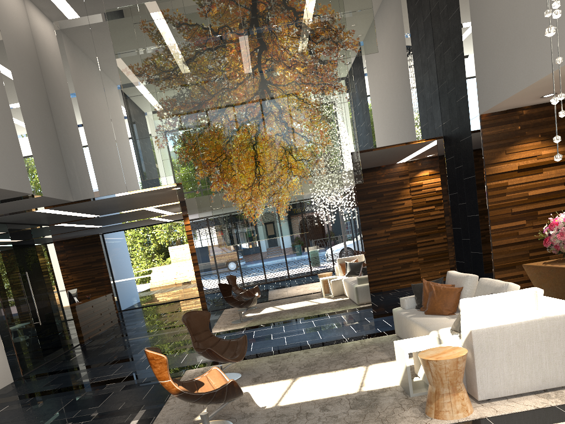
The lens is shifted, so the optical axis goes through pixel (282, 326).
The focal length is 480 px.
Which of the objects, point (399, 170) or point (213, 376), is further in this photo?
point (399, 170)

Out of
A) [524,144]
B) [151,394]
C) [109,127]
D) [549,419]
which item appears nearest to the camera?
[549,419]

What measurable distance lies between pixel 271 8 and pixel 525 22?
3.30 meters

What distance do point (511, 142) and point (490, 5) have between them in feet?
5.50

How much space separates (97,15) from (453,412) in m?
7.72

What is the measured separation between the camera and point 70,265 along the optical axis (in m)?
16.6

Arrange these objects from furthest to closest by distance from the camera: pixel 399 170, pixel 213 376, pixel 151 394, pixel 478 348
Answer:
pixel 399 170
pixel 151 394
pixel 213 376
pixel 478 348

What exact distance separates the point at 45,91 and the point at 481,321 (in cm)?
734

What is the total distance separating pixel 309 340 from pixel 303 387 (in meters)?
2.31

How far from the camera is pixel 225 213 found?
7001 millimetres

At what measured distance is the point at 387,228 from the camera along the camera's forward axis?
10897 mm

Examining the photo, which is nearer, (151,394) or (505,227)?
(151,394)

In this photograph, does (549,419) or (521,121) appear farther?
(521,121)

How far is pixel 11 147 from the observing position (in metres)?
6.12

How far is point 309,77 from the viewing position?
668 centimetres

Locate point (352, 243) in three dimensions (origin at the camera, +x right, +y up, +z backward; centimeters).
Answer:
(118, 139, -804)

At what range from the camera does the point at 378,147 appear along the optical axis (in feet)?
25.5

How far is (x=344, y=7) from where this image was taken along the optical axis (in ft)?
21.4

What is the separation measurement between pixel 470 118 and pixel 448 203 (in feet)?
5.28

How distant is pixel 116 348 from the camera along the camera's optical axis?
9828 mm

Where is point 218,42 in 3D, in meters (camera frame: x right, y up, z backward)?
(-0.88, 3.92, -6.57)

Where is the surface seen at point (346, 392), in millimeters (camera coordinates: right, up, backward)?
(663, -679, -4909)

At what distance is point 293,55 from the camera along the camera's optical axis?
6626 millimetres
